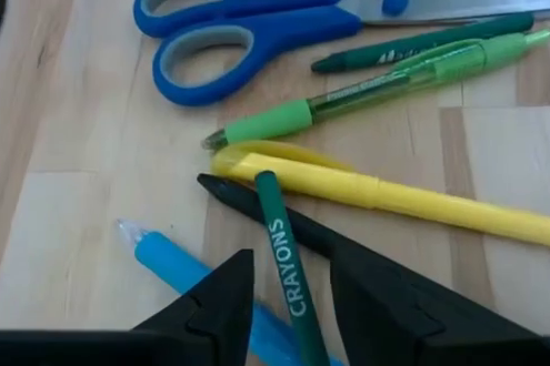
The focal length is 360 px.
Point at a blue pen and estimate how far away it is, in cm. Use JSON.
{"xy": [181, 271], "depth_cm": 12.2}
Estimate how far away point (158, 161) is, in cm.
15.3
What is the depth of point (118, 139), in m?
0.159
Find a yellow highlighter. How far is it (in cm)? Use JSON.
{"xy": [311, 175], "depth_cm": 13.2}
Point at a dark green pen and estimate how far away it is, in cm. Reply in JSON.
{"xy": [386, 53], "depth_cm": 14.5}
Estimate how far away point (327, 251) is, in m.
0.127
